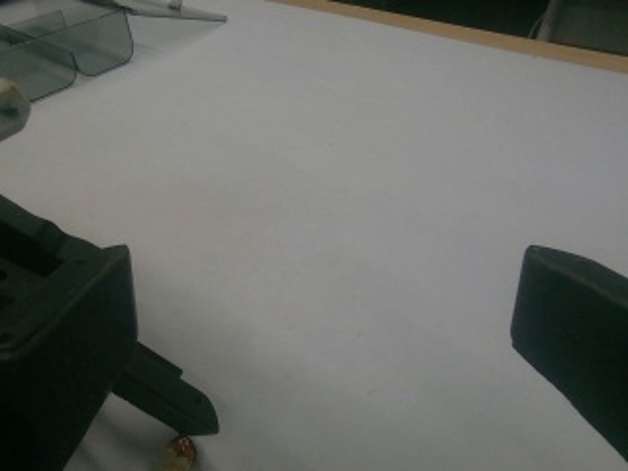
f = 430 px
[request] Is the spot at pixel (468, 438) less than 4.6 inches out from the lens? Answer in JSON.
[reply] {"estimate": false}
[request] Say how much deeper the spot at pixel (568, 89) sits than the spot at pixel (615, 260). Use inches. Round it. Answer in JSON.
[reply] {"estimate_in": 5}
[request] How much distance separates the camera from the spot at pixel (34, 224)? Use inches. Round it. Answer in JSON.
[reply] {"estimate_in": 5}
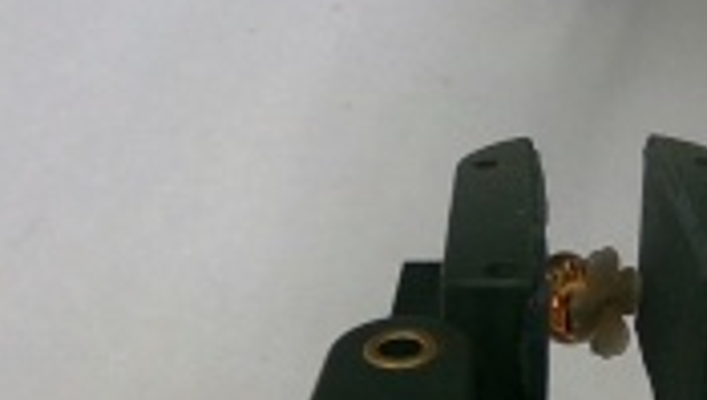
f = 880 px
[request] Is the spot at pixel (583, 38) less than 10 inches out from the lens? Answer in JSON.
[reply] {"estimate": true}
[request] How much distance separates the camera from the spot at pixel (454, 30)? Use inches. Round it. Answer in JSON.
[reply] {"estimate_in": 8}
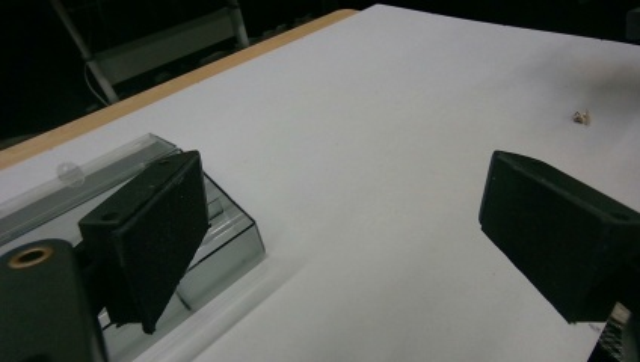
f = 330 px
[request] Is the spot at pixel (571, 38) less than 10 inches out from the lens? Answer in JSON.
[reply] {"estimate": false}
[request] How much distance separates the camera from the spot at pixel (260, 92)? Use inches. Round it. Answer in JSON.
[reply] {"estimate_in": 18}
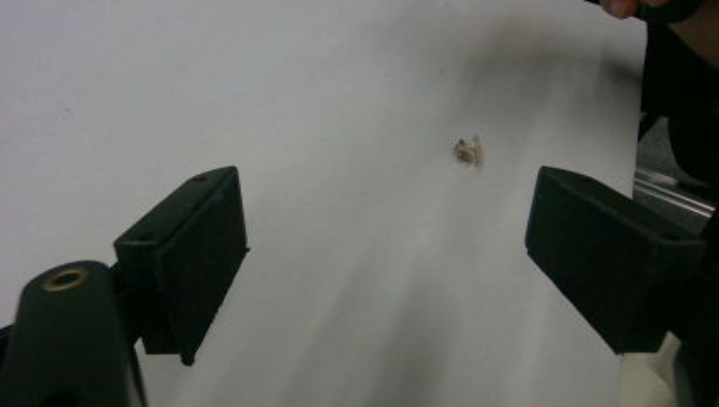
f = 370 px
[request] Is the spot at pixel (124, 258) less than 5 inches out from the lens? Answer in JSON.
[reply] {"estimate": true}
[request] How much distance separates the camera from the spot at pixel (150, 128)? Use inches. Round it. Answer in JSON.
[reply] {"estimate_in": 8}
